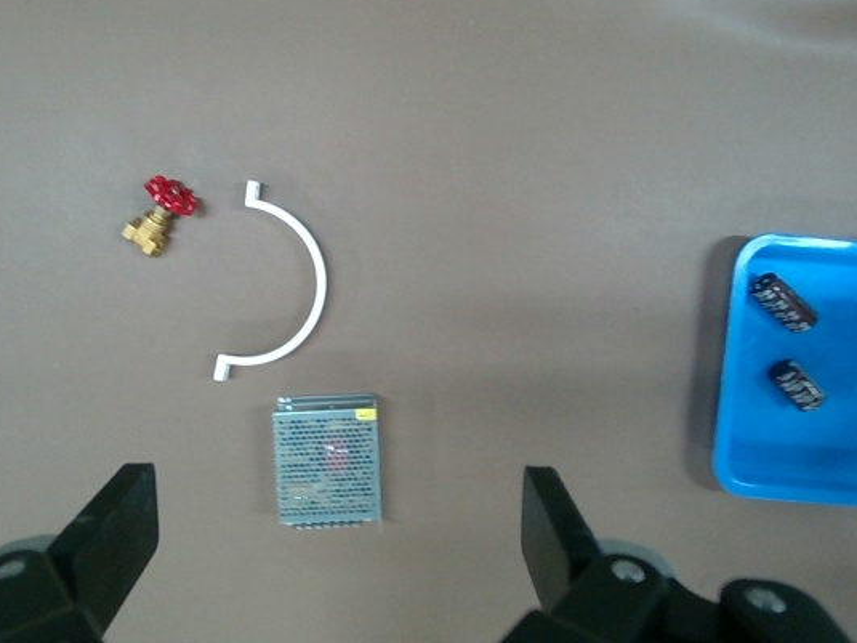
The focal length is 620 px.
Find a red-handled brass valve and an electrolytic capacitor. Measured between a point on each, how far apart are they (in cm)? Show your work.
Red-handled brass valve: pixel (175, 201), depth ~ 57.7 cm
Electrolytic capacitor: pixel (769, 291), depth ~ 60.6 cm
Offset in the image plane ~ 58.0 cm
Depth offset = 60.6 - 57.7 = 2.9 cm
Distance = sqrt(offset in the image plane**2 + depth offset**2) = sqrt(58.0**2 + 2.9**2) = 58.1 cm
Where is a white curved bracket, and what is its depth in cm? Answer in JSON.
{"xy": [253, 190], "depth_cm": 60.3}
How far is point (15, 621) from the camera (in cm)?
8.8
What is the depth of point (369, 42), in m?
0.621
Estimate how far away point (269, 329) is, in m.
0.627
